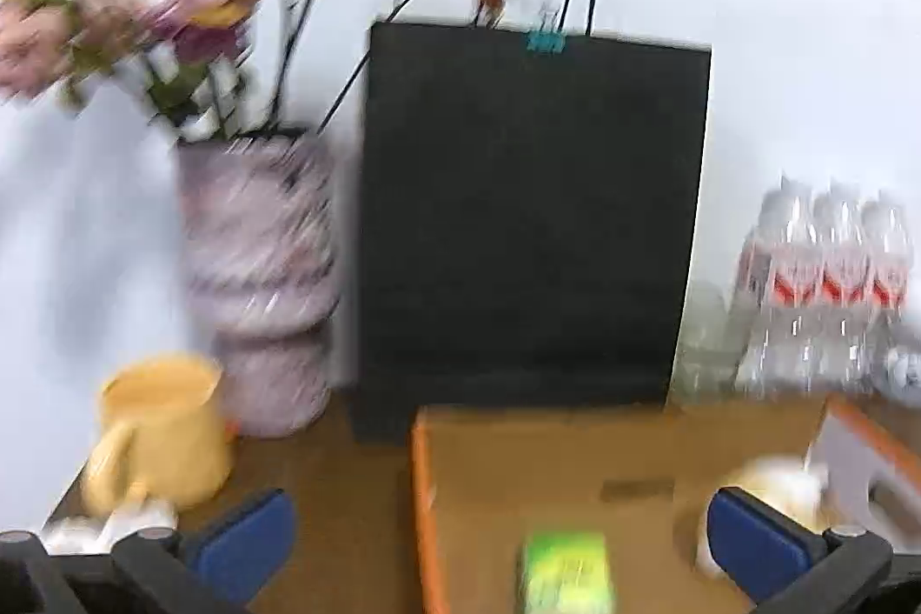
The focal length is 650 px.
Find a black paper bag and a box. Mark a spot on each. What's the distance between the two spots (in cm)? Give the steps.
Black paper bag: at (532, 169), depth ≈ 46.0 cm
Box: at (633, 475), depth ≈ 46.5 cm
Difference in the image plane ≈ 23.5 cm
Depth difference = 46.5 − 46.0 = 0.5 cm
Total distance = √(difference in the image plane² + depth difference²) = √(23.5² + 0.5²) = 23.5 cm
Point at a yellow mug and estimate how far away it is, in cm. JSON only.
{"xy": [165, 443], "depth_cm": 39.6}
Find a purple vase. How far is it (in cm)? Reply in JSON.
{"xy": [256, 200], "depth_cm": 43.0}
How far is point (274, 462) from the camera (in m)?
0.483
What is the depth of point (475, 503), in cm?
45.0
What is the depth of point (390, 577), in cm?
37.8
